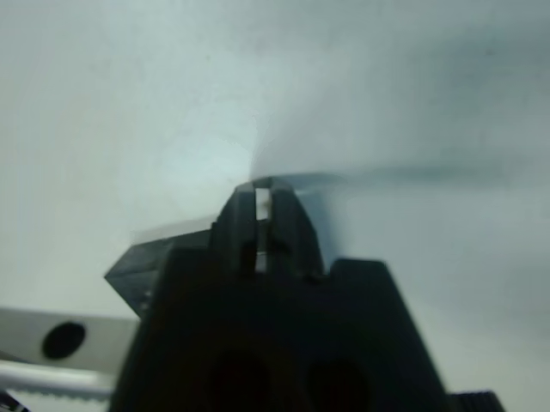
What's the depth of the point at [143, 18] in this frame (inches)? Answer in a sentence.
The camera is separated from the point at [143, 18] by 3.7 inches.
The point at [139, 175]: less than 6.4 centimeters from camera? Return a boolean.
False
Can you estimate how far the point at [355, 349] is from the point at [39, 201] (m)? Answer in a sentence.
The point at [39, 201] and the point at [355, 349] sit about 0.196 meters from each other.
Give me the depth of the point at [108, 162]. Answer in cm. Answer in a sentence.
The distance from the camera to the point at [108, 162] is 13.3 centimeters.
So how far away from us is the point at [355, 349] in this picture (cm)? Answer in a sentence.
In camera coordinates, the point at [355, 349] has a depth of 4.2 centimeters.
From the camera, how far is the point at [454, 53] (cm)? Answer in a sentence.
Relative to the camera, the point at [454, 53] sits at a depth of 8.2 centimeters.
